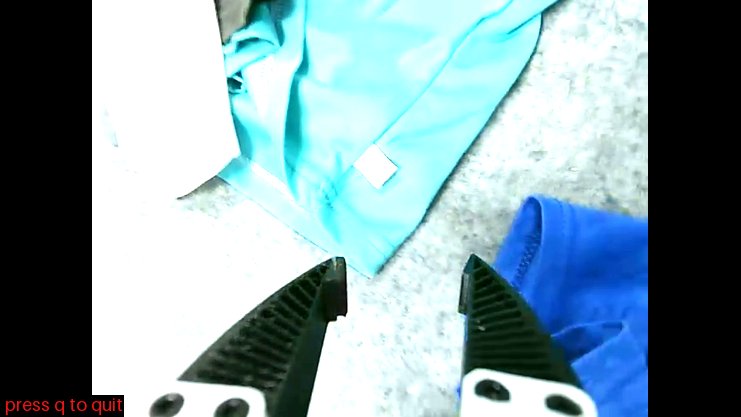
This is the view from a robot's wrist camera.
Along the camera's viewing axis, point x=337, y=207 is 20 cm out.
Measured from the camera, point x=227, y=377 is 8 cm away.
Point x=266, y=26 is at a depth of 21 cm.
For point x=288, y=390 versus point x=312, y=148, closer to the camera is point x=288, y=390.
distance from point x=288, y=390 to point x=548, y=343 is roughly 6 cm
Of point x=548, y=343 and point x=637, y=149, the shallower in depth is point x=548, y=343.
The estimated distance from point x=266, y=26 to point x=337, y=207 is 10 cm.
